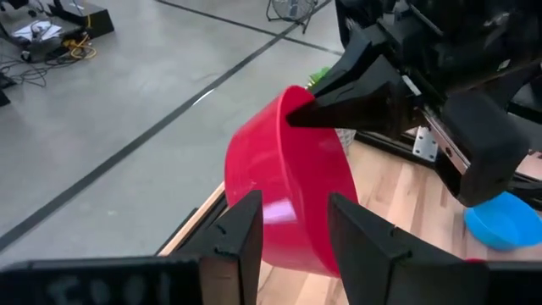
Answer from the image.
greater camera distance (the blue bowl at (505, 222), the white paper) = The white paper
